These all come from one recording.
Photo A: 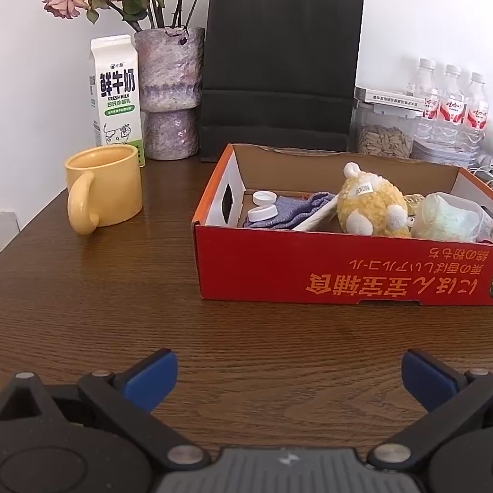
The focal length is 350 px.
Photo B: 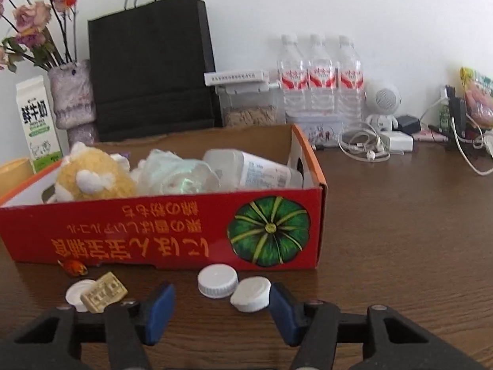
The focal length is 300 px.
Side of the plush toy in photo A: right.
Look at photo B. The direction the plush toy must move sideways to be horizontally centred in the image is right.
